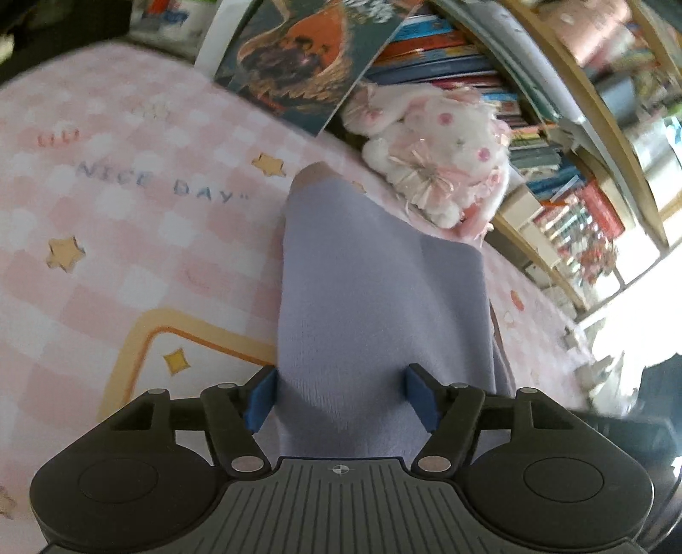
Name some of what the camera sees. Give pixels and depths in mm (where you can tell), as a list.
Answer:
- leaning picture book (307, 64): 293 mm
- pink checked mat (127, 238): 159 mm
- lavender knit garment (375, 298)
- white-and-pink plush rabbit (443, 162): 343 mm

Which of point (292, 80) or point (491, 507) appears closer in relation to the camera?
point (491, 507)

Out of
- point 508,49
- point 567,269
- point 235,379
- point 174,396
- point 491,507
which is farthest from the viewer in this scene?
point 567,269

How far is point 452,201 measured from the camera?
0.373 m

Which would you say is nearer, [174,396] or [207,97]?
[174,396]

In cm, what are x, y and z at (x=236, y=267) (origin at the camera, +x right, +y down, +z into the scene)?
(-6.8, -1.7, 19.6)

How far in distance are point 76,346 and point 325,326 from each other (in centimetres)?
12.6

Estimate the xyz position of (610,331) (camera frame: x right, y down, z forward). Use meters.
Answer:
(0.923, 0.131, 0.799)

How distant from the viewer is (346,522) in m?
0.044

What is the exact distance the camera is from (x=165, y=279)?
0.532ft

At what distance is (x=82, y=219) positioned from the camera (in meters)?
0.145

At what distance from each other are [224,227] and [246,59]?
0.835ft

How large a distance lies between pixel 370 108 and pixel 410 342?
1.055 feet

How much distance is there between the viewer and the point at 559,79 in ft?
0.876

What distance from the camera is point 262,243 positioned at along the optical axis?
21.9cm

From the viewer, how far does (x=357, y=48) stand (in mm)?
278

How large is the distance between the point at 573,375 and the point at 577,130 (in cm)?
50.1

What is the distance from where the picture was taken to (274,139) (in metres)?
0.308
